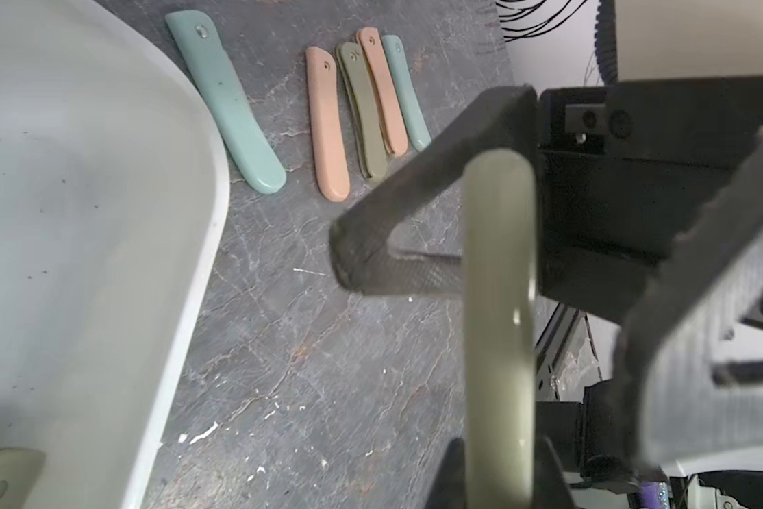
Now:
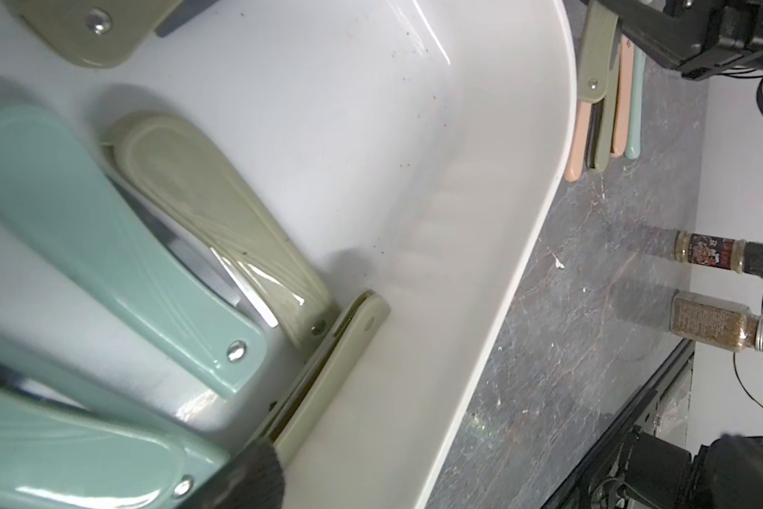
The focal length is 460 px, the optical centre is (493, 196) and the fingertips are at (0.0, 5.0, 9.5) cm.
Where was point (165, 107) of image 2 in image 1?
out of view
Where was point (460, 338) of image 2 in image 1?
[118, 453]
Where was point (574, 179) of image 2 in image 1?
[341, 198]
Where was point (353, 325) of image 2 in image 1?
out of view
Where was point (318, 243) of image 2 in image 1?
out of view
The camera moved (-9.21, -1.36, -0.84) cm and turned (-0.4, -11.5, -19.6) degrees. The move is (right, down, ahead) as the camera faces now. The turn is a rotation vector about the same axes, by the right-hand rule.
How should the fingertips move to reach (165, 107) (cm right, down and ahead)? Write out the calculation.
Match in image 1: out of view, so can't triangulate
Depth by eye ≈ 13.6 cm
Right of the camera = (x - centre x) * depth / focal length = (165 - 493) * 13.6 / 460 = -9.7 cm
Down from the camera = (y - centre y) * depth / focal length = (107 - 196) * 13.6 / 460 = -2.6 cm
From the fingertips = (right, down, depth) - fingertips = (-9.7, -2.6, 13.6) - (0.0, 5.0, 9.5) = (-9.7, -7.6, 4.1) cm
Between the fingers? no
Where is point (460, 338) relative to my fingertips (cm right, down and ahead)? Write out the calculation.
Match in image 1: (118, 453)
Lens distortion: small
Corrected for the turn = (118, 453) rotated by (0.4, 11.5, 19.6) degrees = (199, 307)
Disparity in x = 199 - 460 = -261 px
Pixels from centre = 199 - 493 = -294 px
Depth = (focal length * move right - pixels from centre * move ahead) / disparity = (460 * (-9.21) - (-294) * (-0.84)) / (-261) = (-4236.6 - 246.96) / (-261) = -4483.56 / (-261) = 17.2 cm
Right of the camera ≈ -1.2 cm
Down from the camera ≈ 5.0 cm
From the fingertips = (right, down, depth) - fingertips = (-1.2, 5.0, 17.2) - (0.0, 5.0, 9.5) = (-1.2, 0.0, 7.7) cm
Between the fingers? no
